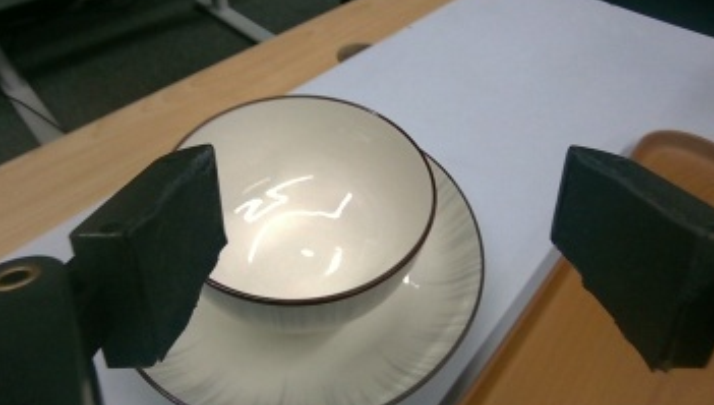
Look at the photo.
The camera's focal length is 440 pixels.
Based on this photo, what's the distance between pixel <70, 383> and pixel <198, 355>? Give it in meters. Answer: Around 0.156 m, point to point.
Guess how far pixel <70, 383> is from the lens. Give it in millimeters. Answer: Pixel <70, 383> sits about 50 mm away.
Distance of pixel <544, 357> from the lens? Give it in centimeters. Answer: Around 21.4 cm.
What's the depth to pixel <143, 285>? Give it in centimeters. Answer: That's 7.2 cm.
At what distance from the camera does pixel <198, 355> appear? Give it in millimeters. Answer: About 194 mm from the camera.
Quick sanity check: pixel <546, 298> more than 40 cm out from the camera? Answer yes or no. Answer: no
